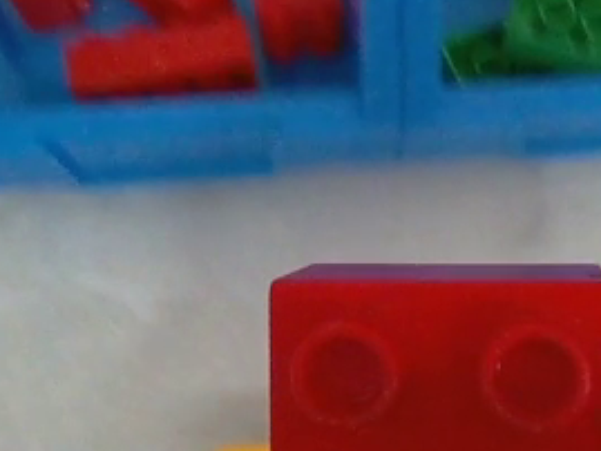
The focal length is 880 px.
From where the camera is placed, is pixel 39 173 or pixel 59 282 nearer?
pixel 39 173

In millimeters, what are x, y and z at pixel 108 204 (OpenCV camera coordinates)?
(-69, -8, 339)

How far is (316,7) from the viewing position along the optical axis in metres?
0.323

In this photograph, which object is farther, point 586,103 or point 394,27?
point 586,103

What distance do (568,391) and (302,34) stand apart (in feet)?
0.917

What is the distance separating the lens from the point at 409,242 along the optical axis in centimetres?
32.7

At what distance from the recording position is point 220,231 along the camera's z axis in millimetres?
333

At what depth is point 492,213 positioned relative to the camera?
0.330m

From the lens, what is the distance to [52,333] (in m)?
0.323

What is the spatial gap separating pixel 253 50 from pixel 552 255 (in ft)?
0.463

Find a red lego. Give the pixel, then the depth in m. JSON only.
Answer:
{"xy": [443, 438], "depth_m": 0.073}

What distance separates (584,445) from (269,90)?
0.286m

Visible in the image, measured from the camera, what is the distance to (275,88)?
34.6 cm

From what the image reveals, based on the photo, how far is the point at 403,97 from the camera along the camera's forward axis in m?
0.278

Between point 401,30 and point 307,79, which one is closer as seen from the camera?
point 401,30

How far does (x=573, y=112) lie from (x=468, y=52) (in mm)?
56

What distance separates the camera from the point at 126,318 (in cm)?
32.3

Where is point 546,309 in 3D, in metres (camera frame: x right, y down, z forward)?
(0.020, 0.007, 0.070)
